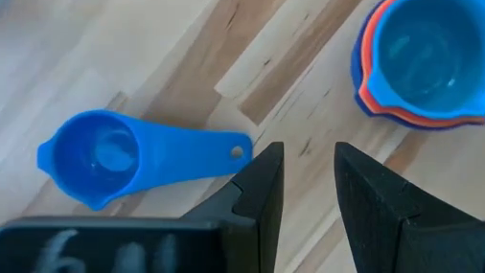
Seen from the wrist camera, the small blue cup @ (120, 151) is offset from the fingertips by thirteen centimetres left.
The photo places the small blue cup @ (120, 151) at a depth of twenty-three centimetres.
